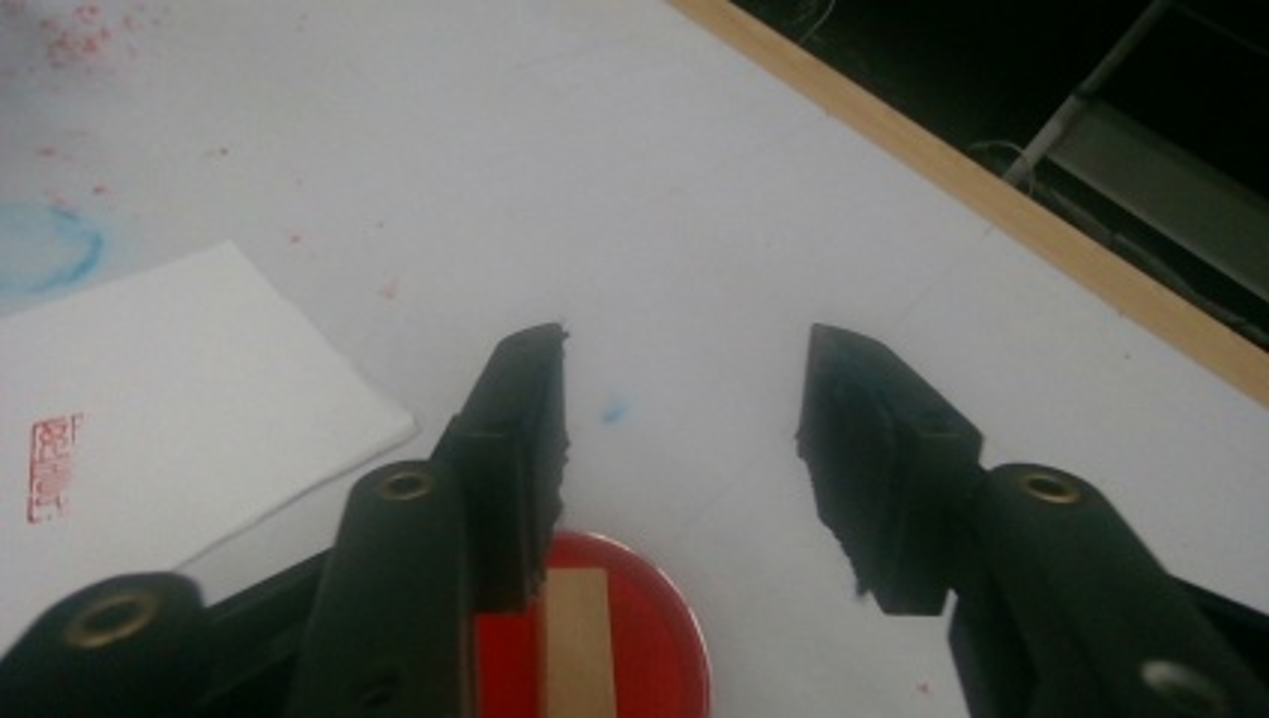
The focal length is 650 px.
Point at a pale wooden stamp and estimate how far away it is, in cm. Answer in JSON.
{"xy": [579, 641], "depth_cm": 14.6}
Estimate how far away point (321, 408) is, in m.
0.21
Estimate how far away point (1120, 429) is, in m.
0.29
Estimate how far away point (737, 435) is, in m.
0.24
